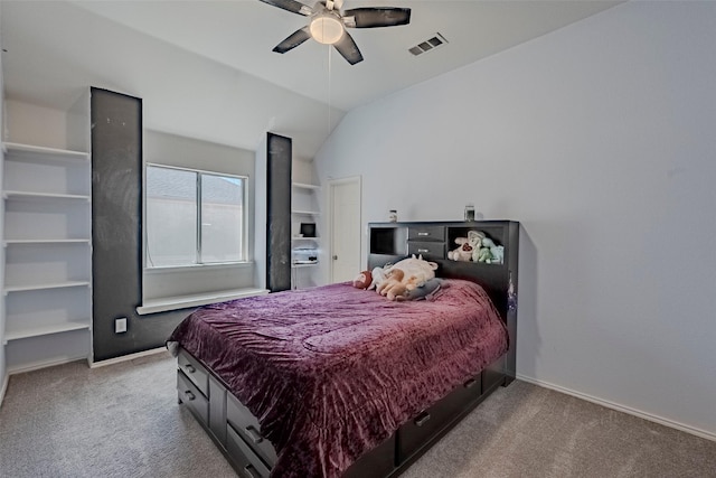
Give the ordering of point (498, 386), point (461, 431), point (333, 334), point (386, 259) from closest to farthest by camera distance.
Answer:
1. point (333, 334)
2. point (461, 431)
3. point (498, 386)
4. point (386, 259)

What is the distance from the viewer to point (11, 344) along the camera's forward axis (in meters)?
2.86

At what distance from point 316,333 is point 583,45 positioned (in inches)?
119

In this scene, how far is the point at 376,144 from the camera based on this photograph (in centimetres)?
418

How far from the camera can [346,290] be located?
308 centimetres

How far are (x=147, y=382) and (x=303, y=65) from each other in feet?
11.0

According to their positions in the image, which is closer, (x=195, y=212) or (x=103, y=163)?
(x=103, y=163)

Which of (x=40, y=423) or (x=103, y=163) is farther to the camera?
(x=103, y=163)

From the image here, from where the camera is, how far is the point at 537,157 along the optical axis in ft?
9.16

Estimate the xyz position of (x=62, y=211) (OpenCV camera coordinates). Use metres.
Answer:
(-2.91, -0.28, 3.12)

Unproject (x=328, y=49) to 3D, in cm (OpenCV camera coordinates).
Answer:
(-28, -180, 302)

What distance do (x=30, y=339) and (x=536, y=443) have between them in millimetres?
4295

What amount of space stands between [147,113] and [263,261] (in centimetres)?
218

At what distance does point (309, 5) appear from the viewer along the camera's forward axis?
7.68 ft

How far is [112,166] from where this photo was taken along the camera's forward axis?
121 inches

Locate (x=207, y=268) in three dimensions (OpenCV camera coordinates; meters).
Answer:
(-1.98, 0.38, 4.17)

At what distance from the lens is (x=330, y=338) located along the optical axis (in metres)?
1.68

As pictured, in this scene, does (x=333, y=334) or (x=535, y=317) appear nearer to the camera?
(x=333, y=334)

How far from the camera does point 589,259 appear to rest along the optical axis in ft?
8.30

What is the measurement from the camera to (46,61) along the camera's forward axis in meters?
2.69

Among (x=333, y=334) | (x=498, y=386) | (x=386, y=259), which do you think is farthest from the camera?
(x=386, y=259)

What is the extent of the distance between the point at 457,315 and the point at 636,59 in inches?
89.7

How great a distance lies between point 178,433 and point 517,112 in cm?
367
